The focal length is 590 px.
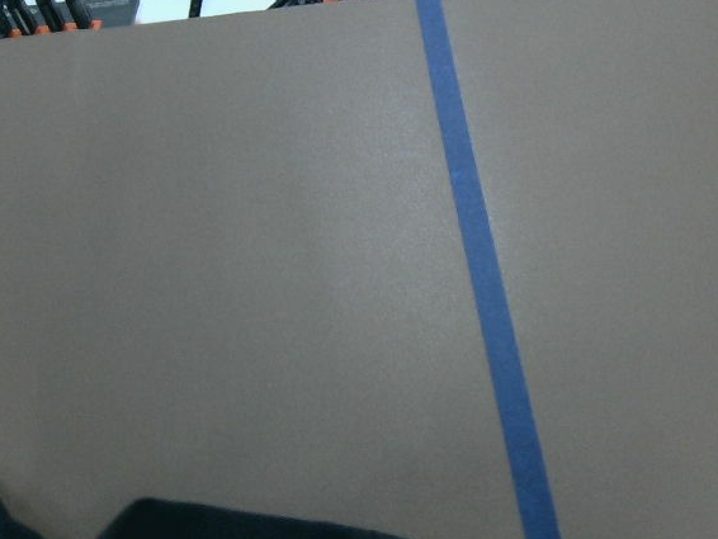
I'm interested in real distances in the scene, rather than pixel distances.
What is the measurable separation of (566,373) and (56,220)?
0.180m

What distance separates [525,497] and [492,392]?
31mm

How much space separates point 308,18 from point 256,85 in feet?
0.127

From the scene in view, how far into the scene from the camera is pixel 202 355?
7.41 inches

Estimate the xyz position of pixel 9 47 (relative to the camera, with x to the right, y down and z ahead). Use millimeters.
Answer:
(-140, -89, 233)

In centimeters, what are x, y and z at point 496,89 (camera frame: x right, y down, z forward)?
(5.3, -7.0, 22.5)

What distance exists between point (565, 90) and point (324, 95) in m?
0.093

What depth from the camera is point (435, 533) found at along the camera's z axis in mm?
169

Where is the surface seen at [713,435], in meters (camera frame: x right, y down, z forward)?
(0.107, 0.050, 0.178)

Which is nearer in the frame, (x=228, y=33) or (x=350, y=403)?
(x=350, y=403)

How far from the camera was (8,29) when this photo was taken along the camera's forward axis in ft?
0.900

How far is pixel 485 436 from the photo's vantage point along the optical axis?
17.9 centimetres

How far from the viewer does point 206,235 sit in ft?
0.666

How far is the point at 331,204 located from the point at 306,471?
8.9 centimetres

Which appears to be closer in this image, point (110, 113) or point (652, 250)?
point (652, 250)

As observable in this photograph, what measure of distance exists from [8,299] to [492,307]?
0.527 feet

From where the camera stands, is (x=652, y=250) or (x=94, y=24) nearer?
(x=652, y=250)

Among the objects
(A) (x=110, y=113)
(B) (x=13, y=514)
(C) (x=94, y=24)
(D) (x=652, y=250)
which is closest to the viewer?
(B) (x=13, y=514)

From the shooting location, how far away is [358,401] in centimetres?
18.3

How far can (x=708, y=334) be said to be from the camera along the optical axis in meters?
0.190

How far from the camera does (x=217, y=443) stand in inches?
7.03

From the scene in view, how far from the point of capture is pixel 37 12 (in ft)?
1.045

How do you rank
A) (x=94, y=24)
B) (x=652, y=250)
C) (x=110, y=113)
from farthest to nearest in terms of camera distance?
(x=94, y=24) > (x=110, y=113) > (x=652, y=250)
